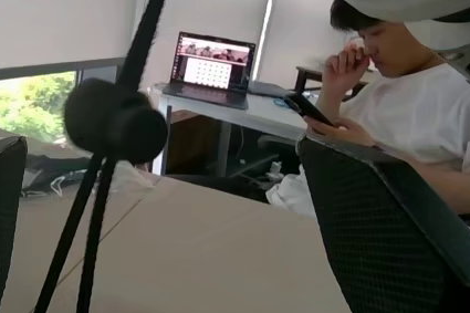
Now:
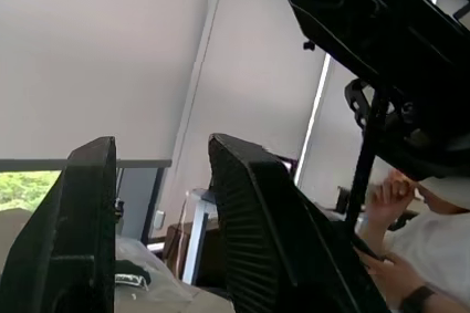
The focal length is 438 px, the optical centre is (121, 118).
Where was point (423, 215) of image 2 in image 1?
[373, 82]
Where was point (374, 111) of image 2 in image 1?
moved
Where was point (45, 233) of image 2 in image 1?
on the gripper
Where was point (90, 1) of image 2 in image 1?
out of view
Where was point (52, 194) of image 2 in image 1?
on the gripper
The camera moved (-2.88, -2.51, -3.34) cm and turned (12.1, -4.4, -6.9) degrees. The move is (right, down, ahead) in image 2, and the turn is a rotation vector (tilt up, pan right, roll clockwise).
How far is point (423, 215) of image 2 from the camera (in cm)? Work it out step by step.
In image 1: (373, 82)
Lens distortion: small
Without the rotation = (373, 82) rotated by (-12.1, 4.4, 6.9) degrees = (421, 210)
Shift in y = 210 − 215 = -5 px, too small to triangulate
Depth ≈ 94.5 cm
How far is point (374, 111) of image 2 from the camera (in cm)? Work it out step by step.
In image 1: it moved, so can't triangulate
Depth ≈ 14.3 cm
